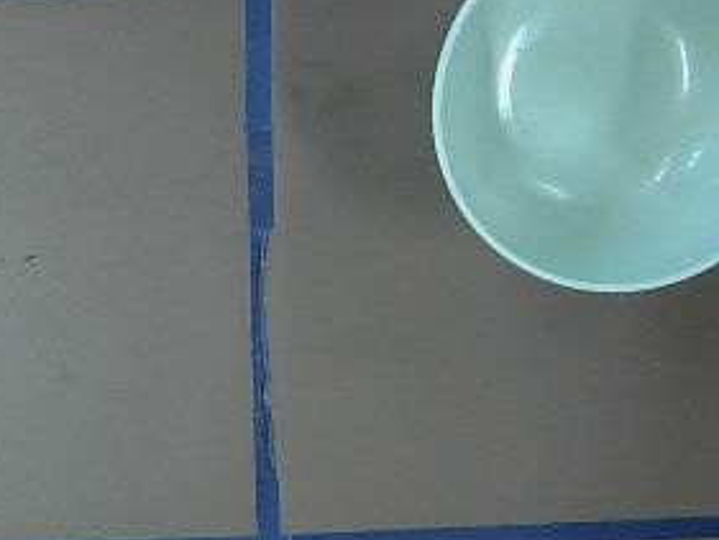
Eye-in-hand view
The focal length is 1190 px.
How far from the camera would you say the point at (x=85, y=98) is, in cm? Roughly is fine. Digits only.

46

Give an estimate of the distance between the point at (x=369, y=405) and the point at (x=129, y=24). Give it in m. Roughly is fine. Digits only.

0.19

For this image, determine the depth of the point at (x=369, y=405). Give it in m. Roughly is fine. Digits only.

0.50

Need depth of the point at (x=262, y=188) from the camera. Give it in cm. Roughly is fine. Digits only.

47

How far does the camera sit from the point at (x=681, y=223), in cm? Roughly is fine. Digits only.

46

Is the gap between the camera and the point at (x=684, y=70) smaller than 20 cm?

No

